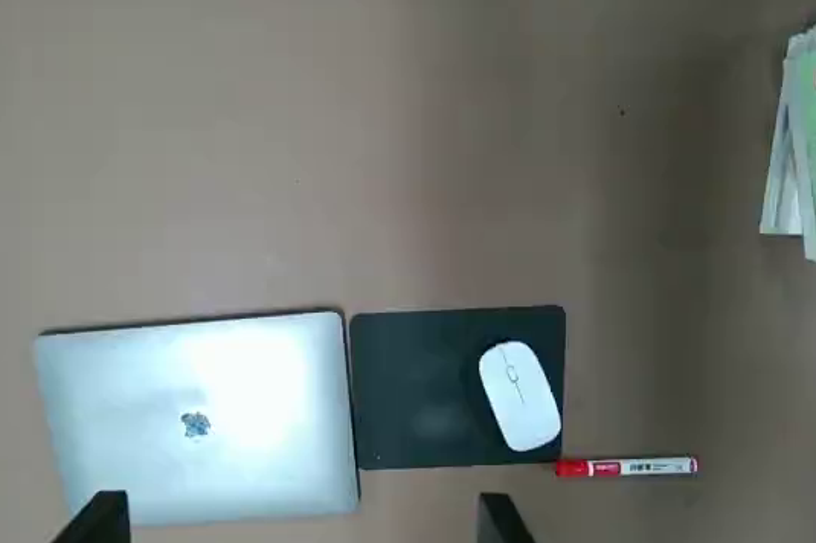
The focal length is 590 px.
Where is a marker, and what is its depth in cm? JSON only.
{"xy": [684, 464], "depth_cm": 58.9}
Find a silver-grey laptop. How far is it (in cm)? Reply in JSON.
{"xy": [217, 421], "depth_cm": 58.5}
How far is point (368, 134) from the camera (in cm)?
53.7
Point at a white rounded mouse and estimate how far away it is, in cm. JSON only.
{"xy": [511, 372], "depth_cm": 55.8}
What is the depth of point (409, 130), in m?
0.54
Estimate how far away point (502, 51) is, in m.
0.52
